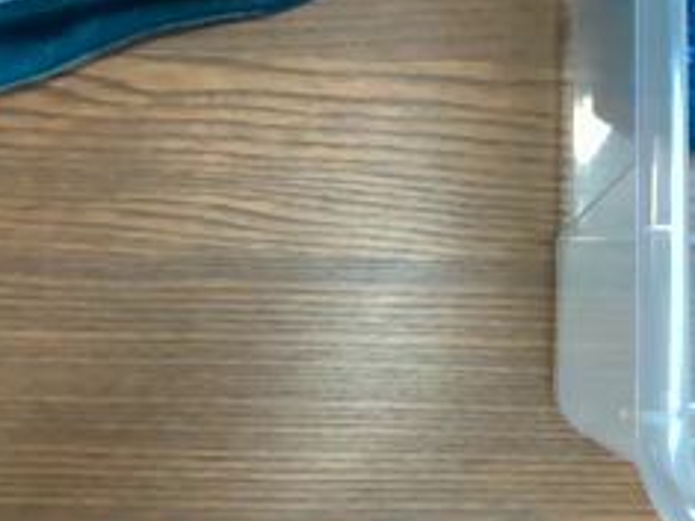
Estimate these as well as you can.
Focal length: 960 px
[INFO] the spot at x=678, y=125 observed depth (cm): 21.9
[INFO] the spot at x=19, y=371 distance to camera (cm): 32.9
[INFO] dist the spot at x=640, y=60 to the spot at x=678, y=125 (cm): 1.9
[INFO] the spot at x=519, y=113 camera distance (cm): 35.4
